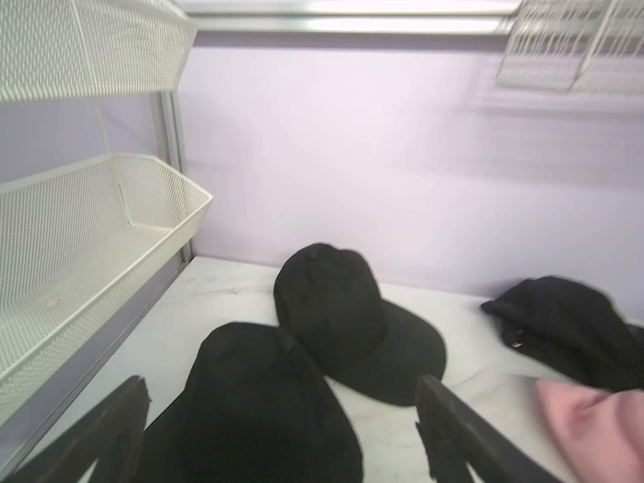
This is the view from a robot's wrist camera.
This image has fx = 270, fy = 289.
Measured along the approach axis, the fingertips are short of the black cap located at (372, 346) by 0.182 meters.
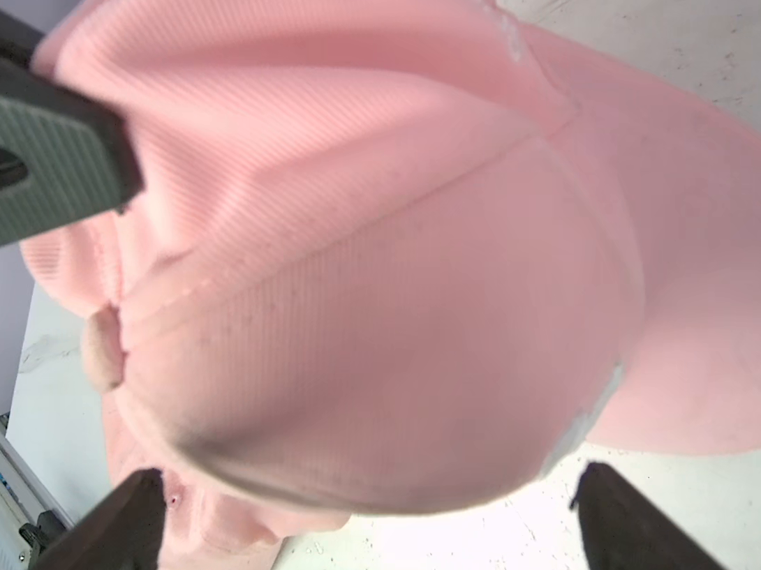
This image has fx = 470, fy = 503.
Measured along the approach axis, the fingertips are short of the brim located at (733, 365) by 0.089 meters.
